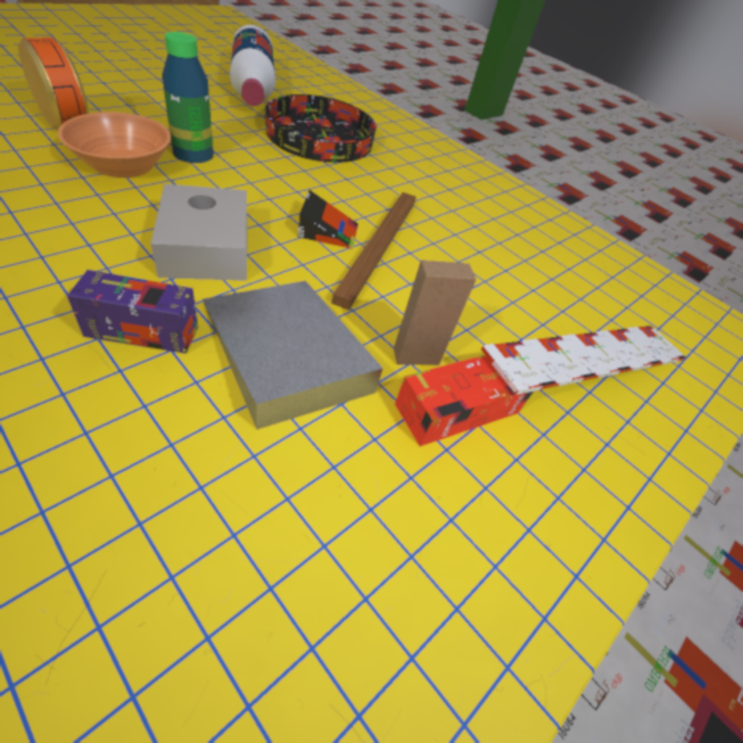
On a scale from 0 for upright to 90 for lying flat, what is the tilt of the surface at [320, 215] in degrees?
About 65 degrees.
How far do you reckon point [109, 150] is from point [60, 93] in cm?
About 6.4 cm.
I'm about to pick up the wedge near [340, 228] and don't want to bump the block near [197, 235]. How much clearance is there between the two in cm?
About 5.0 cm.
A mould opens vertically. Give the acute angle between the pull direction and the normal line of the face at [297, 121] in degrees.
About 0 degrees.
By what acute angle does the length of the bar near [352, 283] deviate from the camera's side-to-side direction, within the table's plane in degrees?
About 71 degrees.
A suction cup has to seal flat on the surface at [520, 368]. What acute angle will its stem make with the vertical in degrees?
About 9 degrees.
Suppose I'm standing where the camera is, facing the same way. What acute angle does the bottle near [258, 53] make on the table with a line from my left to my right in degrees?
About 81 degrees.
